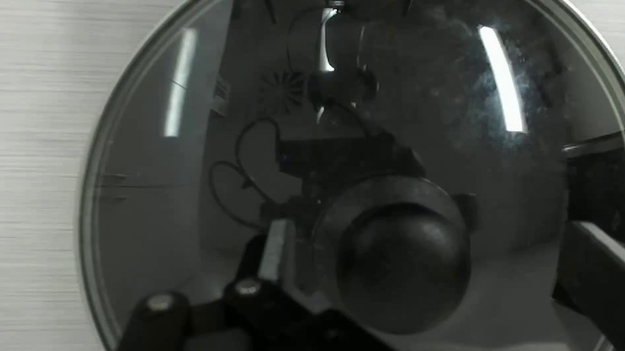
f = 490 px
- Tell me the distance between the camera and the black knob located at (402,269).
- Approximately 16.2 centimetres.
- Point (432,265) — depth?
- Looks like 16.1 centimetres.
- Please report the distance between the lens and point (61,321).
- About 33.4 centimetres.
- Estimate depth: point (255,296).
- Approximately 11.2 centimetres.
